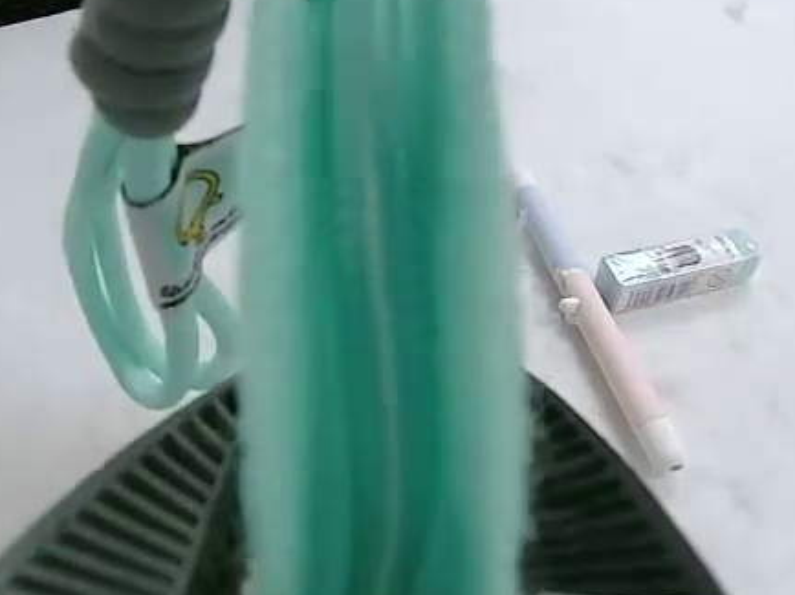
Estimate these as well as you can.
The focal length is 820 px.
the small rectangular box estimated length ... 2.4 inches
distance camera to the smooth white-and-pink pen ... 11.6 inches
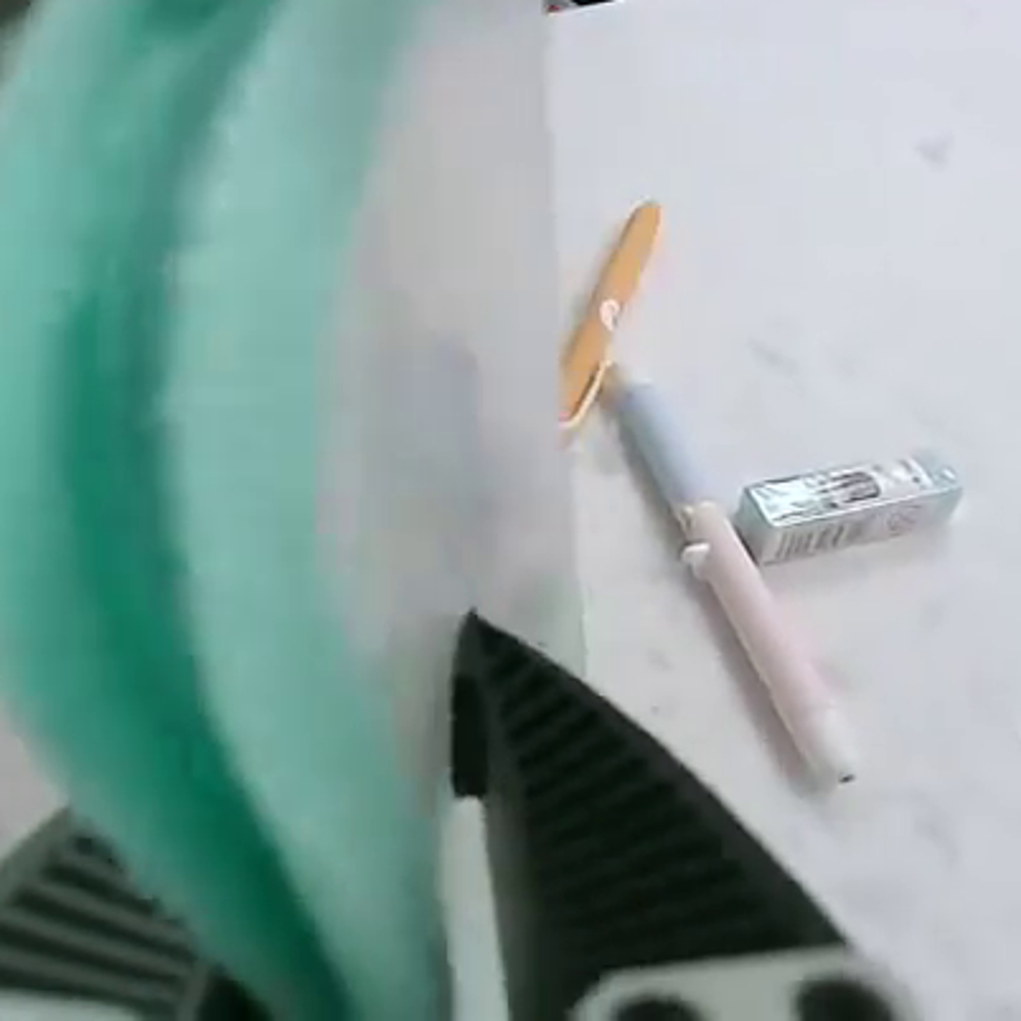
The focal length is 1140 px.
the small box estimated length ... 2.4 inches
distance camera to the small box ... 12.0 inches
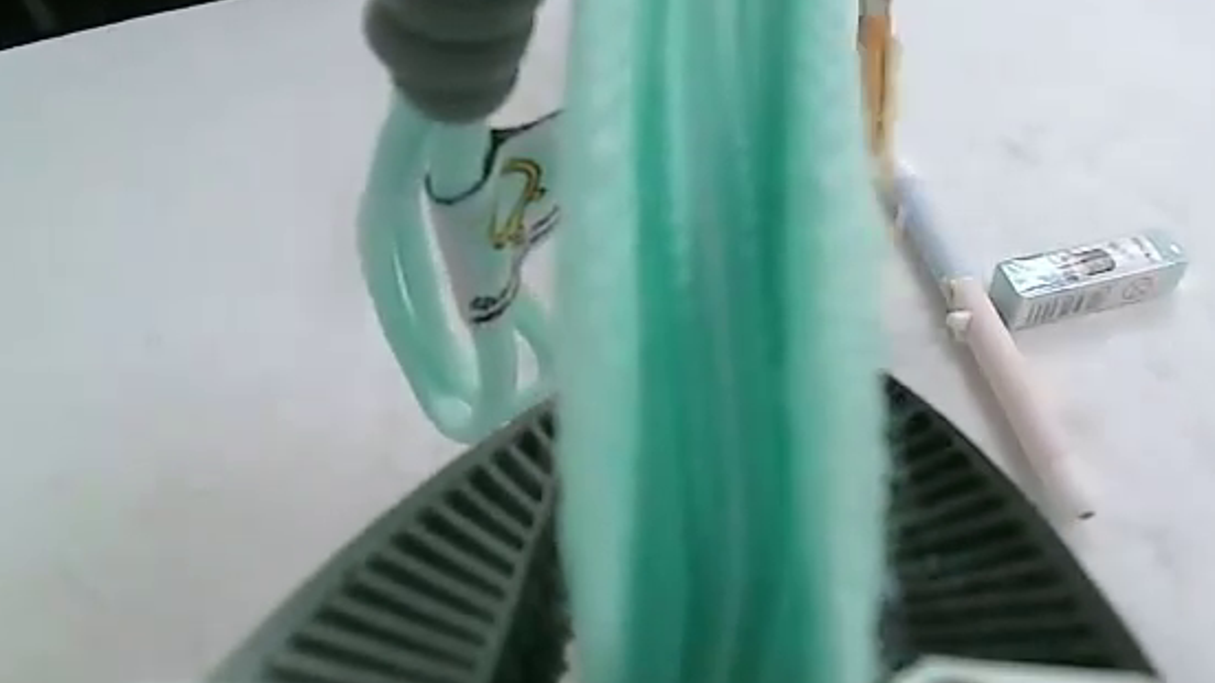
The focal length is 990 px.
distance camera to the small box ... 12.1 inches
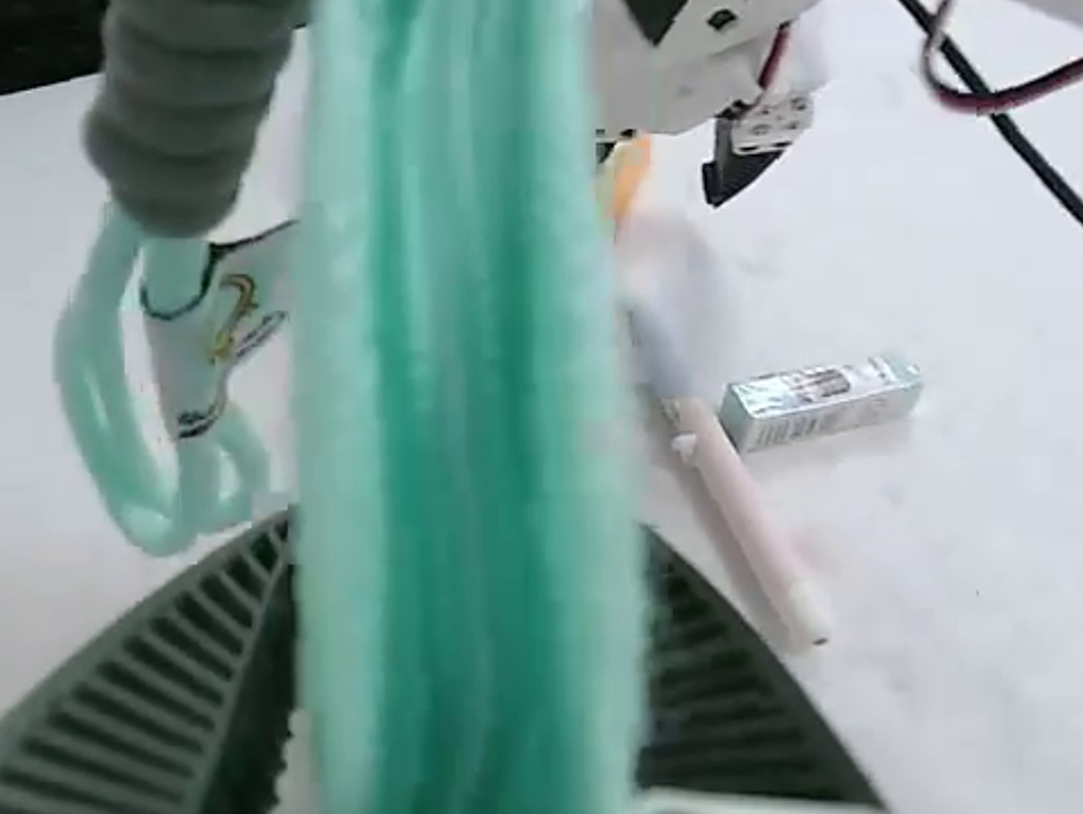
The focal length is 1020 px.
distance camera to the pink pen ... 11.3 inches
